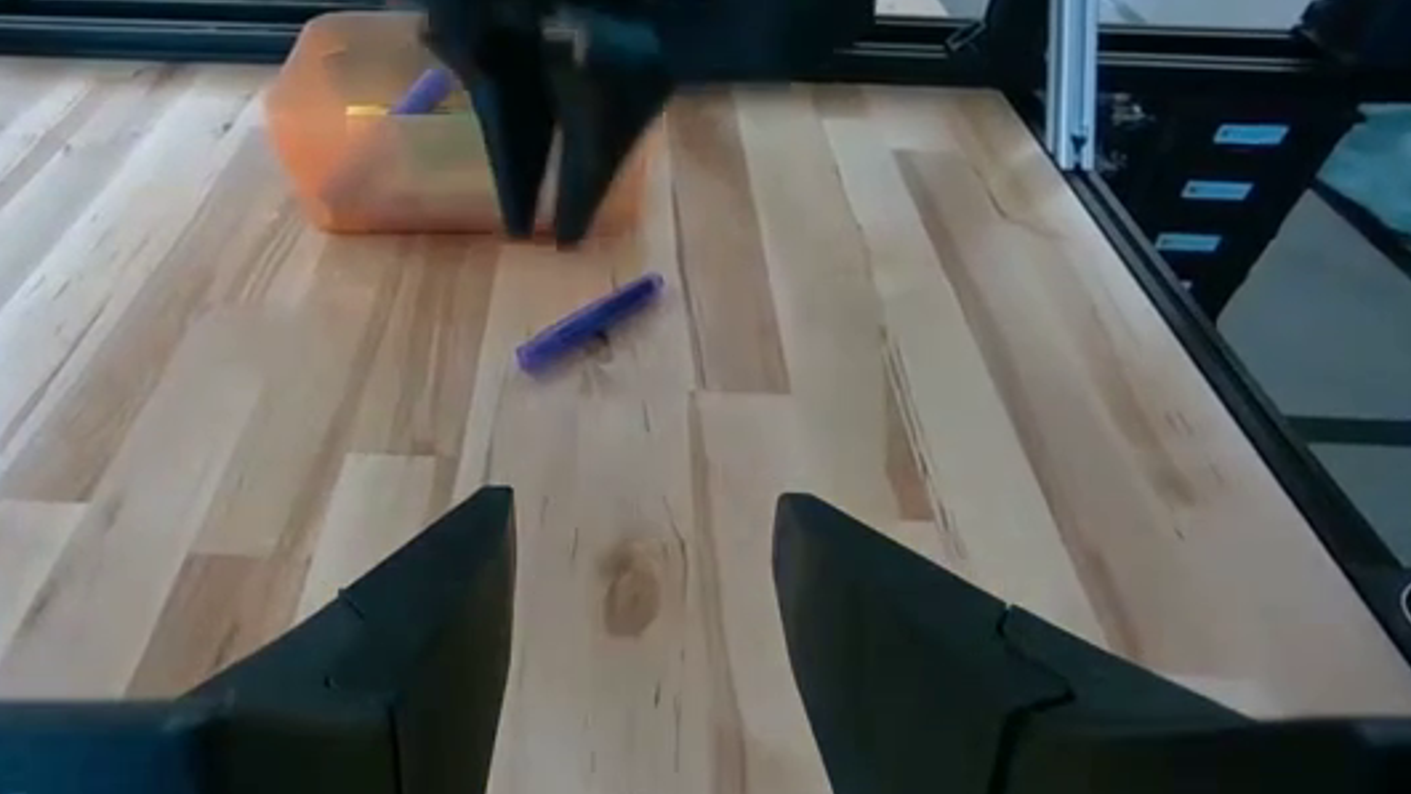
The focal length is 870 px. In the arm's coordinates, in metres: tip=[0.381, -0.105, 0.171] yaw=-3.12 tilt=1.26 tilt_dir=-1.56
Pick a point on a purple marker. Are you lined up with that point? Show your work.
Purple marker: at (610, 310)
Where the gripper would land if lowered vertically: below the image
Error right in the image ≈ 0.007 m
Error up in the image ≈ 0.257 m
Image right, in the arm's axes = (cos(yaw), sin(yaw)) = (cos(-3.12), sin(-3.12)) = (-1.000, -0.022)
Image up, in the arm's axes = (-sin(yaw), cos(yaw)) = (0.022, -1.000)
Move = error right × image right + error up × image up = 0.007 × (-1.000, -0.022) + 0.257 × (0.022, -1.000) = (-0.001, -0.257) m
Goal = tip + move = (0.381, -0.105) + (-0.001, -0.257) = (0.380, -0.362) m
Distance to move = √((-0.001)² + (-0.257)²) = 0.257 m
Lined up (within 0.02 m)? 0.257 ≥ 0.02, so no
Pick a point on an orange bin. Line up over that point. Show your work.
Orange bin: at (384, 169)
Where the gripper would land if lowered vertically: below the image
Error right in the image ≈ -0.103 m
Error up in the image ≈ 0.315 m
Image right, in the arm's axes = (cos(yaw), sin(yaw)) = (cos(-3.12), sin(-3.12)) = (-1.000, -0.022)
Image up, in the arm's axes = (-sin(yaw), cos(yaw)) = (0.022, -1.000)
Move = error right × image right + error up × image up = -0.103 × (-1.000, -0.022) + 0.315 × (0.022, -1.000) = (0.110, -0.313) m
Goal = tip + move = (0.381, -0.105) + (0.110, -0.313) = (0.491, -0.418) m
Distance to move = √(0.110² + (-0.313)²) = 0.332 m
Lined up to begin with (within 0.02 m)? 0.332 ≥ 0.02, so no
